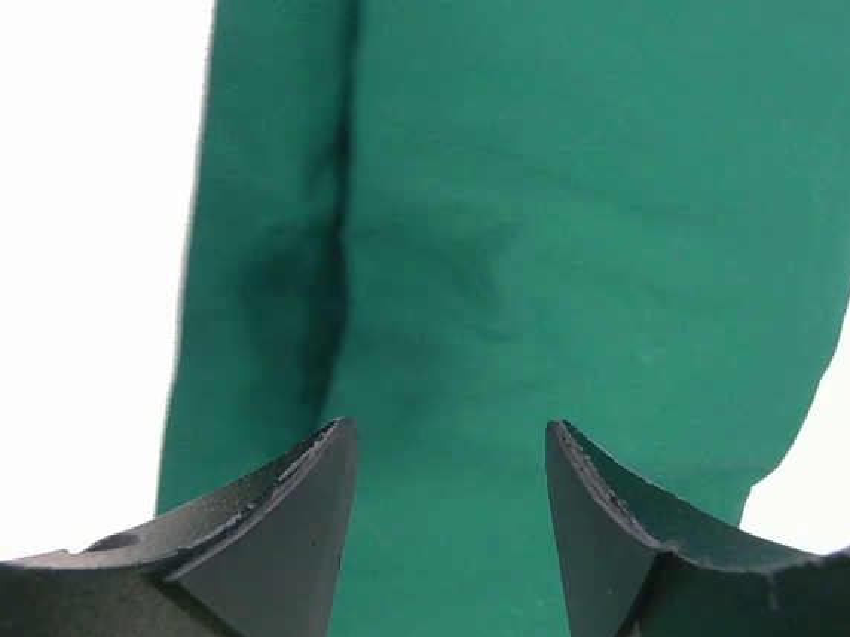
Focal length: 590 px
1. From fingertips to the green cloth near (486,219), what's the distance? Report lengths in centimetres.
Around 8.4 centimetres, I'd say.
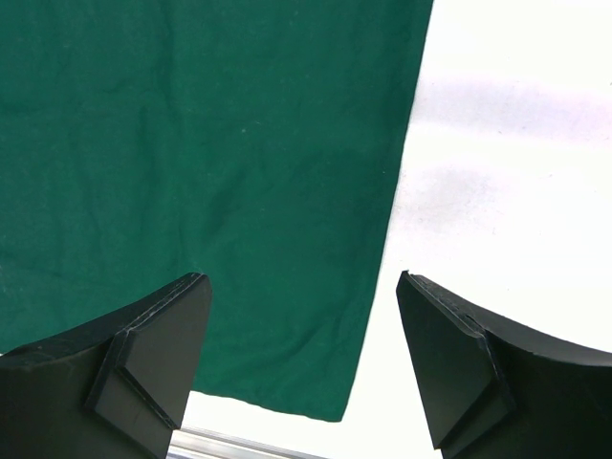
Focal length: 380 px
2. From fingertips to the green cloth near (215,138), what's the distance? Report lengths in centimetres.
Around 19.4 centimetres, I'd say.
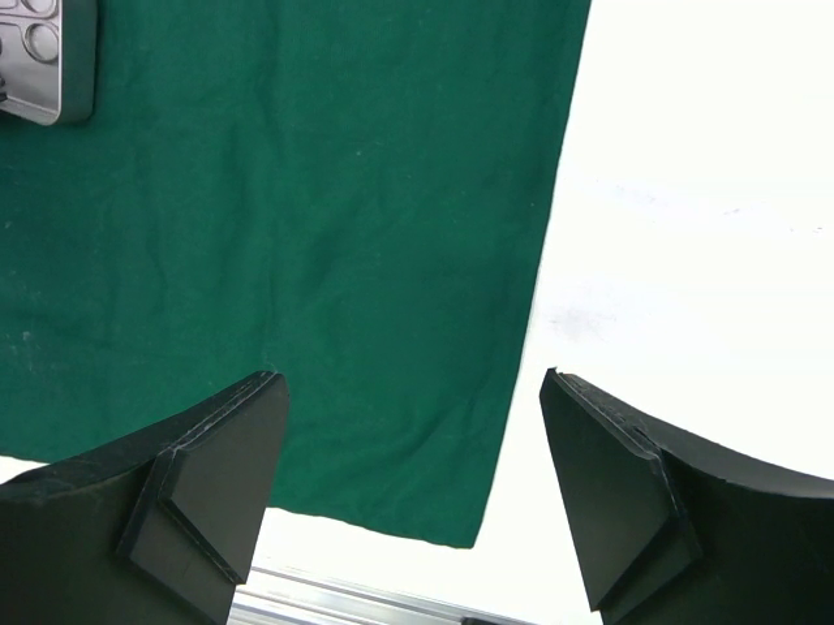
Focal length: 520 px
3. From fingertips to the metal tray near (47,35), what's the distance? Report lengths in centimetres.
Around 36.5 centimetres, I'd say.
